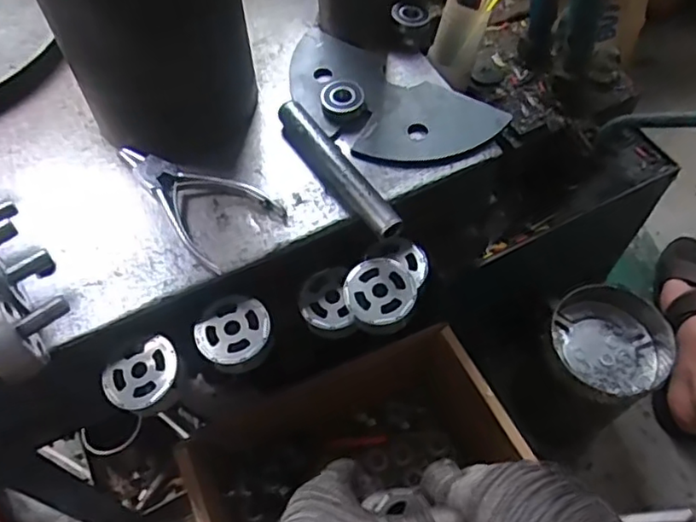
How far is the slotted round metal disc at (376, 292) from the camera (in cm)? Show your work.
Opposite edges: (343, 292), (417, 292)
Physical size parallel to the image plane ≈ 5.4 cm
Size in pixels = 417 - 343 = 74 px
Focal length ≈ 630 px
Depth = focal length × physical size / size in pixels = 630 × 5.4 / 74 = 46.0 cm
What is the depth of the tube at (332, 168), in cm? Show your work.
Opposite edges: (278, 109), (391, 235)
Physical size parallel to the image plane ≈ 12.6 cm
Size in pixels = √((391 - 278)² + (235 - 109)²) = 169 px
Depth = focal length × physical size / size in pixels = 630 × 12.6 / 169 = 47.0 cm
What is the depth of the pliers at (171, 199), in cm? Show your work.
Opposite edges: (119, 149), (221, 274)
Physical size parallel to the image plane ≈ 11.9 cm
Size in pixels = √((221 - 119)² + (274 - 149)²) = 161 px
Depth = focal length × physical size / size in pixels = 630 × 11.9 / 161 = 46.6 cm
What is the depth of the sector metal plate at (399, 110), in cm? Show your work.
Opposite edges: (294, 49), (493, 138)
Physical size parallel to the image plane ≈ 17.7 cm
Size in pixels = √((493 - 294)² + (138 - 49)²) = 218 px
Depth = focal length × physical size / size in pixels = 630 × 17.7 / 218 = 51.2 cm
